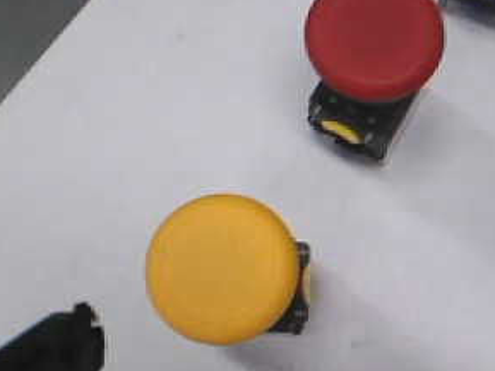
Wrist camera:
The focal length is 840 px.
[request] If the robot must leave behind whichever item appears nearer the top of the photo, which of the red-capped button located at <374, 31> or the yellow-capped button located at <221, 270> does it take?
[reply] the yellow-capped button
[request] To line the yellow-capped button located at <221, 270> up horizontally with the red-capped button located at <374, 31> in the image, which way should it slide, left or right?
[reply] right
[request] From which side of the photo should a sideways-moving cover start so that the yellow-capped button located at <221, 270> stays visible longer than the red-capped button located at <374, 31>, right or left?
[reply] right
